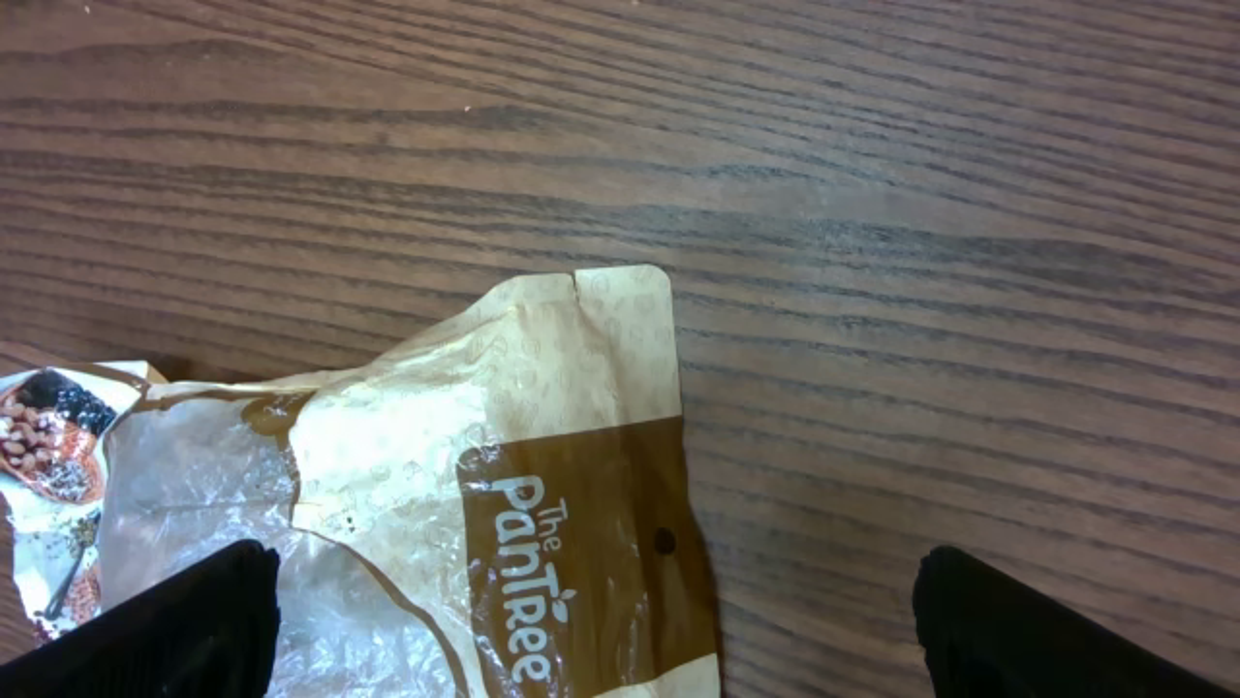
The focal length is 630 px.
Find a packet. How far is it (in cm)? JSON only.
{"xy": [467, 466], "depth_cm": 15.9}
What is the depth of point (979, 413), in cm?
16.8
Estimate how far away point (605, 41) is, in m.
0.18
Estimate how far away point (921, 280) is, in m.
0.17
